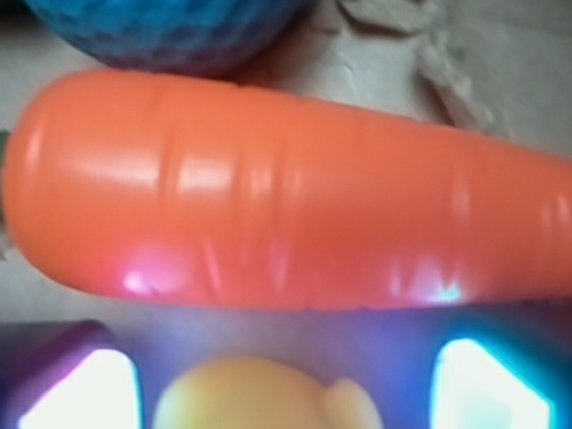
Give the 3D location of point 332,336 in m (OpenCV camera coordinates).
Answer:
(0.007, 0.019, 0.072)

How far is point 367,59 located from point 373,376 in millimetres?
51

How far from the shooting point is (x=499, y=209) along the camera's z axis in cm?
6.2

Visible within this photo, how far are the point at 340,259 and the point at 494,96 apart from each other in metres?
0.037

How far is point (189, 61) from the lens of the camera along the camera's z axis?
0.063 metres

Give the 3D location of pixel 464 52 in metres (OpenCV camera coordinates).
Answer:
(0.028, -0.026, 0.071)

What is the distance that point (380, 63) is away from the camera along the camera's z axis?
0.237 ft

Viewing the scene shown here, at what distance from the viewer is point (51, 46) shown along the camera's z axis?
73 mm

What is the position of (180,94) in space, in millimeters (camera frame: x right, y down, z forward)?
(-14, -16, 59)

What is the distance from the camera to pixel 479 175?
0.063 meters

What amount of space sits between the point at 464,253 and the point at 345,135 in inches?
0.89

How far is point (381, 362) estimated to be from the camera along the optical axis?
0.074 meters

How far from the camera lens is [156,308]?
71 millimetres

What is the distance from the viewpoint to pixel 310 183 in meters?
0.057

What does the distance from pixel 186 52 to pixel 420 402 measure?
67 mm

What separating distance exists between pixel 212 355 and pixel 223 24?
4.9 centimetres

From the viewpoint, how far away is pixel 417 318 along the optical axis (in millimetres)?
74

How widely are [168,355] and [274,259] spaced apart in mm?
27
